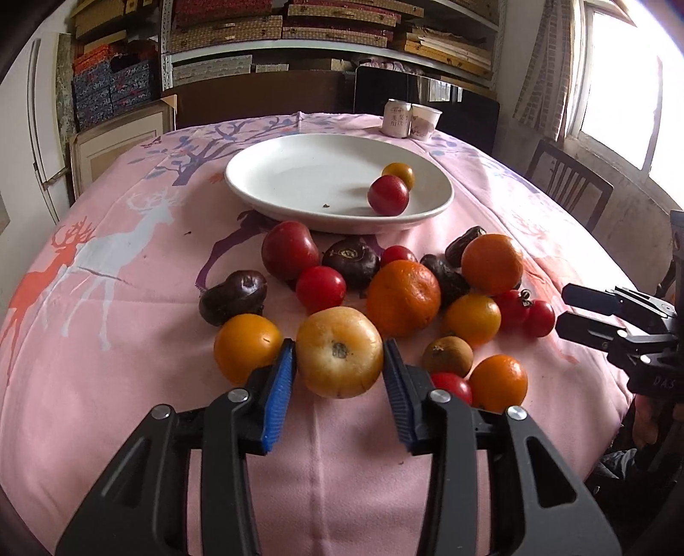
Q: how wide is the small orange fruit @ (405, 298), more than 2.1 centimetres? Answer yes or no.
A: yes
Q: Report the point-to-point distance between the small orange fruit @ (405, 298) and the paper cup @ (423, 116).
A: 56 centimetres
Q: Estimate depth: the red fruit @ (288, 248).
A: 17 centimetres
Q: Which is farther away in this picture, the small orange fruit @ (405, 298) or the white plate?
A: the white plate
